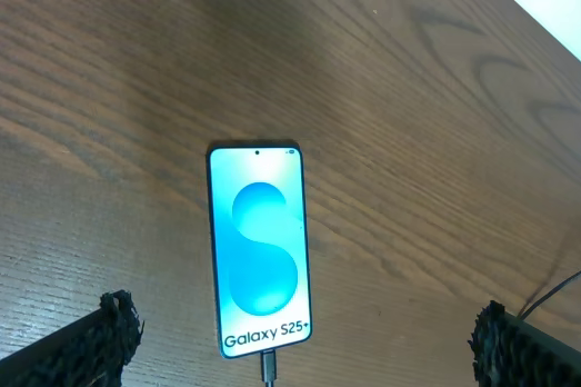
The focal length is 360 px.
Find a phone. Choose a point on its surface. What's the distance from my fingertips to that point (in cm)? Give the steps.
Where the fingertips would meet: pixel (301, 328), depth ≈ 9.5 cm
Phone: pixel (256, 179), depth ≈ 27.3 cm
Ahead = object depth - fingertip depth = 27.3 - 9.5 = 17.8 cm
Right of the fingertips ≈ -3.6 cm
Down from the fingertips ≈ -4.9 cm
Straight-line distance = √(ahead² + right² + down²) = √(17.8² + (-3.6)² + (-4.9)²) = 18.8 cm
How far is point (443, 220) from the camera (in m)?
0.369
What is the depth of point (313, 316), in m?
0.304
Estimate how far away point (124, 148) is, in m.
0.243
